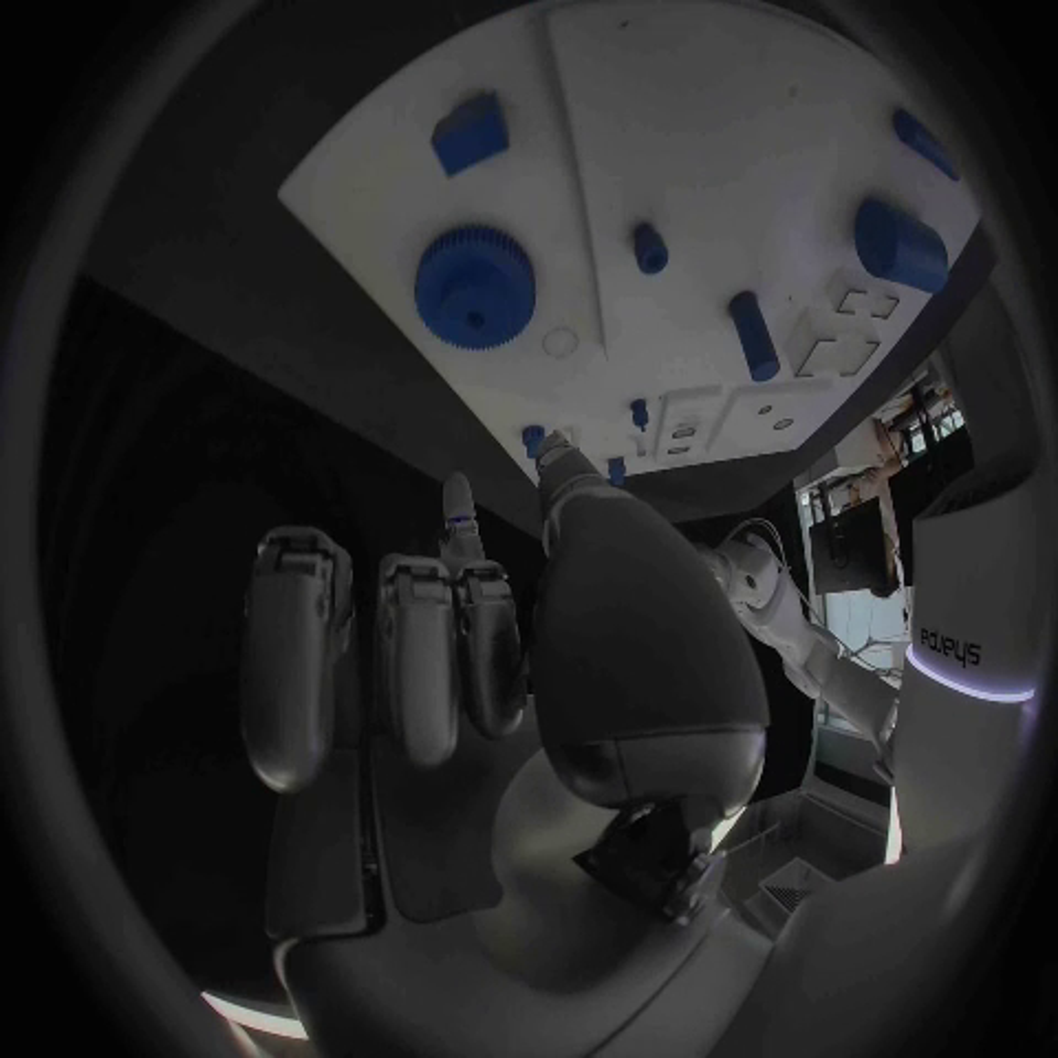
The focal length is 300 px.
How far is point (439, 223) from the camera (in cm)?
10.0
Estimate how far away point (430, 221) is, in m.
0.099
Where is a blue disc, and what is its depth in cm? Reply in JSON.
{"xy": [474, 287], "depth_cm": 11.2}
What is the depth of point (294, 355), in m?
0.154
